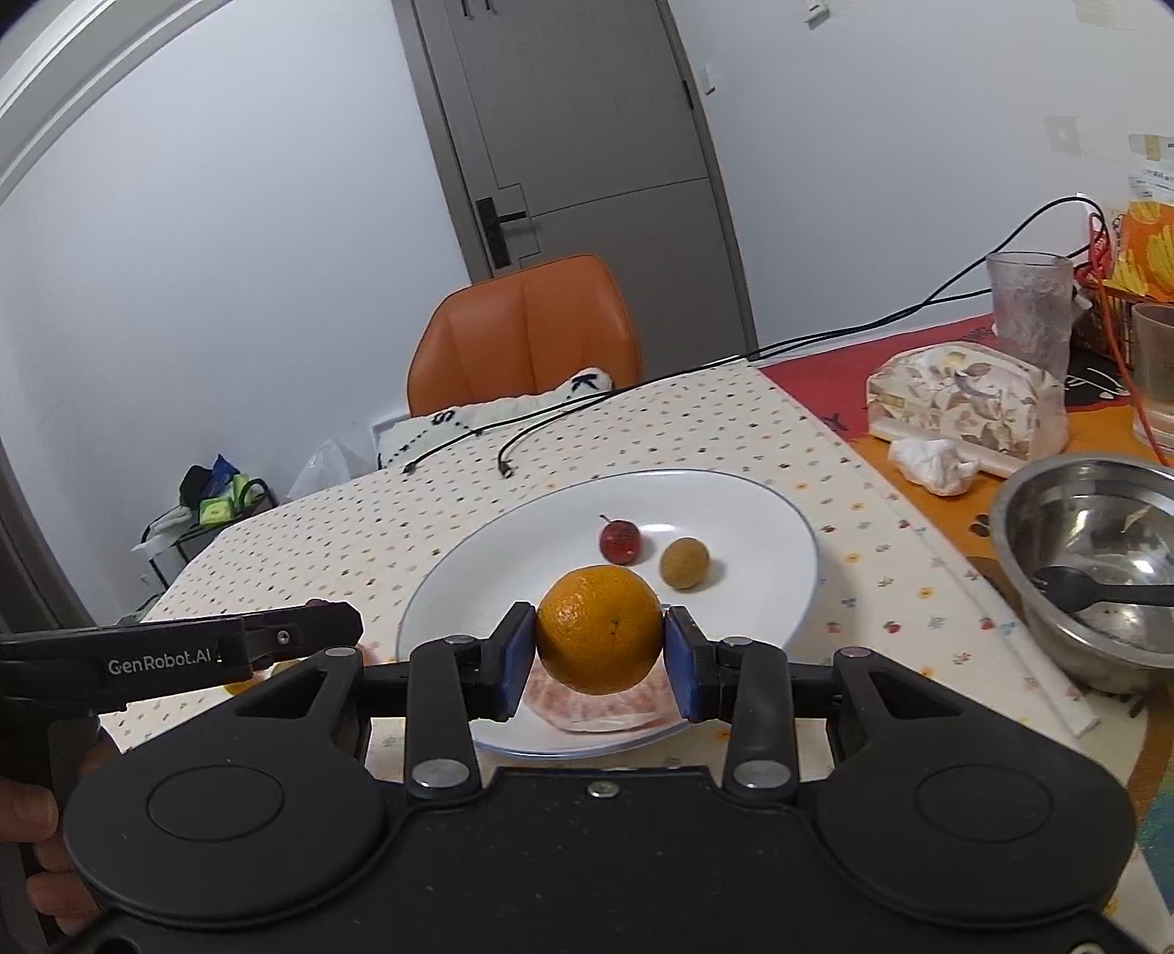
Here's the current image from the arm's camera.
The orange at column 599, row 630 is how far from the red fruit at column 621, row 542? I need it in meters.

0.190 m

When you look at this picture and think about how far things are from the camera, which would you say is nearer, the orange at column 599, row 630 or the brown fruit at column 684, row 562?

The orange

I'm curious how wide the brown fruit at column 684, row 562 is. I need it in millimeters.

26 mm

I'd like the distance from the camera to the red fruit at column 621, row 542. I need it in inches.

12.3 in

